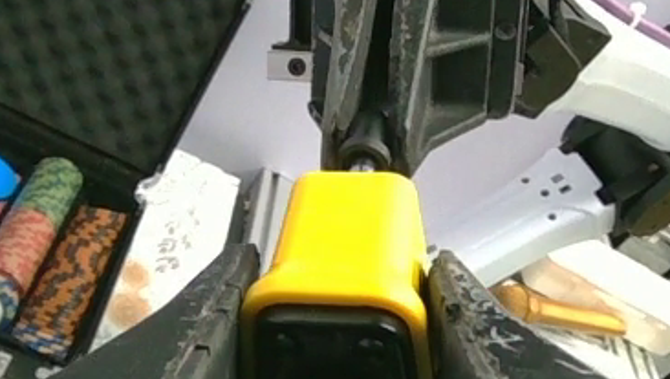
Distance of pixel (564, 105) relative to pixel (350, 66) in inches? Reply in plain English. Straight line: 10.8 in.
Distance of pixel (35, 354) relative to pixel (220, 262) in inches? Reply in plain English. Straight line: 17.8 in.
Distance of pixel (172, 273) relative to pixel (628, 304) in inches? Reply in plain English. Straight line: 24.4 in.
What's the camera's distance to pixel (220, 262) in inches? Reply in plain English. Approximately 5.2 in.
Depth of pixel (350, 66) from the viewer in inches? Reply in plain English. Pixel (350, 66) sits about 6.8 in away.
